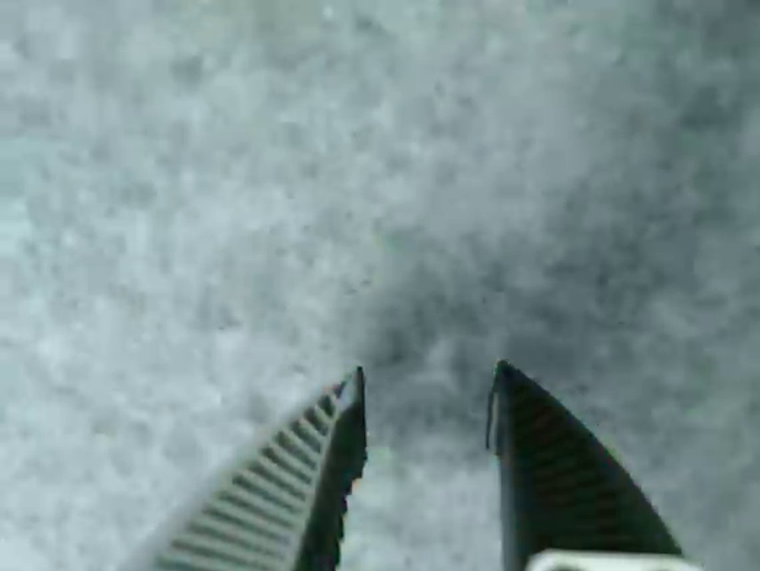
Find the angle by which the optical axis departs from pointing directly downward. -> 13 deg
